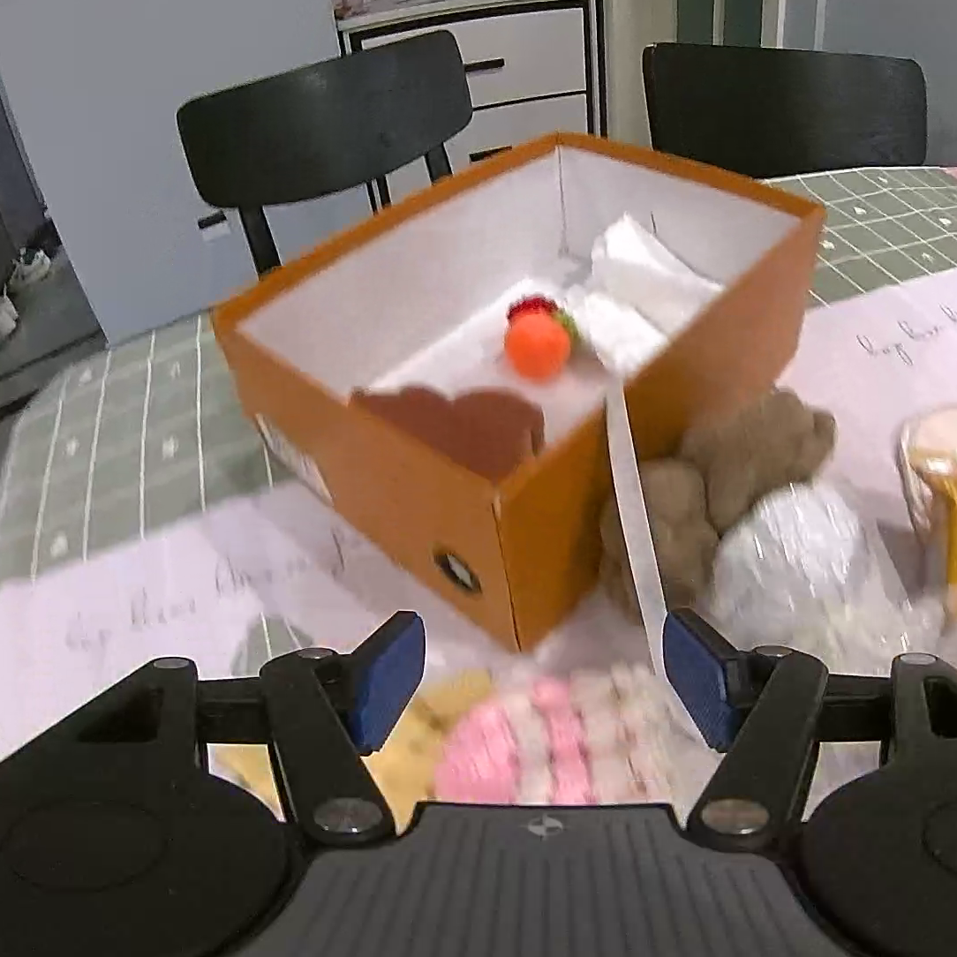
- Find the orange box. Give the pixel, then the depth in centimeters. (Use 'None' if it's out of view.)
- (399,460), 24.1 centimeters
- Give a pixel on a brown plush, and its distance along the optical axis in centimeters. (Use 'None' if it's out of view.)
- (751,450), 24.0 centimeters
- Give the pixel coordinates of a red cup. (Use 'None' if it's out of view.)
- None
